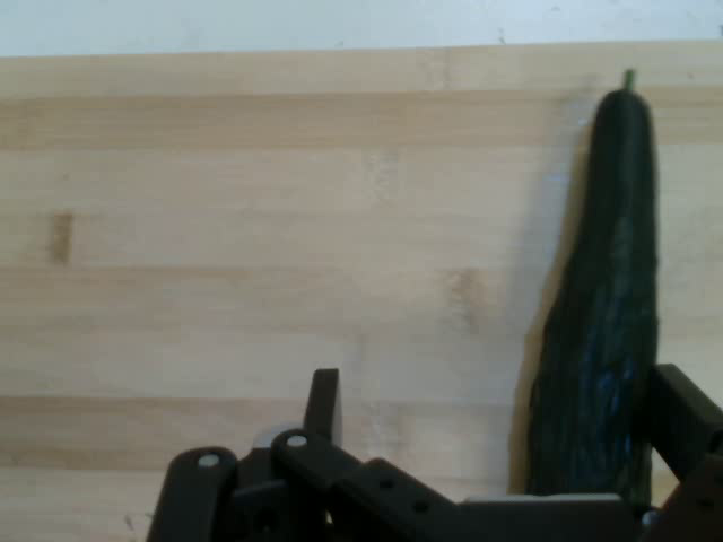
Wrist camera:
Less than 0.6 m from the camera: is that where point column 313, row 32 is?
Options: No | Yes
Yes
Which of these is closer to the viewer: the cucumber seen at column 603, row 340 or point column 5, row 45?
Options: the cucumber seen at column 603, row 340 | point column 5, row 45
the cucumber seen at column 603, row 340
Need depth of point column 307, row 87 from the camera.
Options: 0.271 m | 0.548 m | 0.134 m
0.271 m
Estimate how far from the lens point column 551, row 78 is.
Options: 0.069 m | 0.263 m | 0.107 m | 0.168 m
0.263 m
